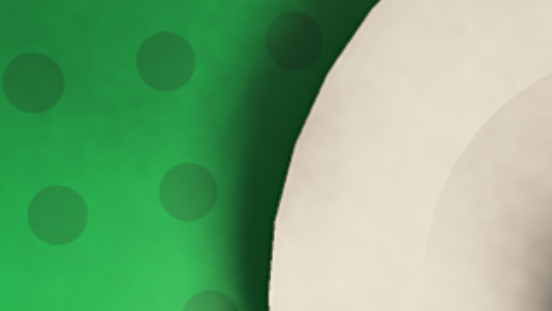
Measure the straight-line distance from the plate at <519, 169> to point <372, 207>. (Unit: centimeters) Around 5 centimeters
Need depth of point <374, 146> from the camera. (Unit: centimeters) Around 23 centimeters
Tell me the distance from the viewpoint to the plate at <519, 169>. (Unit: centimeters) Around 25 centimeters
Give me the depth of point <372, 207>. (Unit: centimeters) Around 23 centimeters
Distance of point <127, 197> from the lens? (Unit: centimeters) Around 22 centimeters
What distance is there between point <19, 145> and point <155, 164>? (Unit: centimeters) Around 4 centimeters
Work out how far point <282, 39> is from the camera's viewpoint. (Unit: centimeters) Around 23 centimeters
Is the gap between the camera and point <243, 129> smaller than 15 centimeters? No
